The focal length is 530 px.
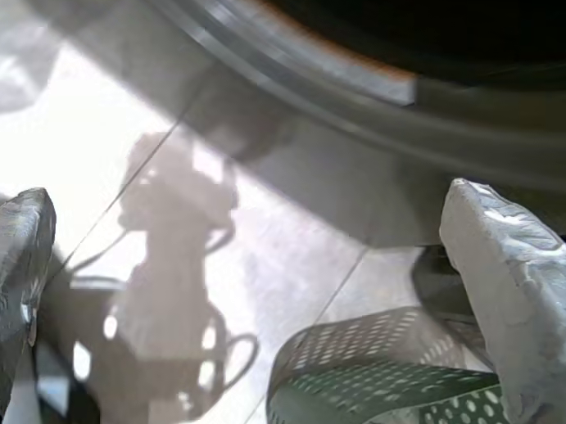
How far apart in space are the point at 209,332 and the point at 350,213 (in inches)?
10.32

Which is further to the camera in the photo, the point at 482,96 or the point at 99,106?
the point at 99,106

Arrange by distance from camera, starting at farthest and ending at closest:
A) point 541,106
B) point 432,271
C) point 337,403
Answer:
point 432,271, point 337,403, point 541,106

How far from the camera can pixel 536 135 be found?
0.421 metres

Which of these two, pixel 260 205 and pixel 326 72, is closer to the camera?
pixel 326 72

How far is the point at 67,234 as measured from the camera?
708 millimetres

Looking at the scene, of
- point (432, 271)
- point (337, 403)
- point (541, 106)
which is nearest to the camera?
point (541, 106)

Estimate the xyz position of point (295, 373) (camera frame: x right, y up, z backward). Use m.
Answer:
(0.016, -0.237, -0.782)

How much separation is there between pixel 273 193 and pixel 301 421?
0.333m

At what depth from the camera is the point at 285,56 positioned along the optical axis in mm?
483

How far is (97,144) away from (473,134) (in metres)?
0.507

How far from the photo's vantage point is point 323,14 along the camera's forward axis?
1.449ft

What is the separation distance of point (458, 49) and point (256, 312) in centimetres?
48.4

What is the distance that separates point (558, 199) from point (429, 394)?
0.706ft

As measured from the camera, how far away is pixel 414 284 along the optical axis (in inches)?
32.92

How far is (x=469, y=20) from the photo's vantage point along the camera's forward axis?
420mm

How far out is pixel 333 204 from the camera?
2.373 feet

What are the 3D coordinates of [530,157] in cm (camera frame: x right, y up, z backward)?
(18.4, 4.1, -42.9)

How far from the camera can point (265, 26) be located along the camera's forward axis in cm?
46.9

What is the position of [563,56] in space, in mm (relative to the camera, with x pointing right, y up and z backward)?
(179, 100, -370)

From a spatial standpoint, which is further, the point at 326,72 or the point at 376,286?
the point at 376,286

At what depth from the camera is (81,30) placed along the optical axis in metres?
0.741

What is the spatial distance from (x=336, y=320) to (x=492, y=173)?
1.384ft
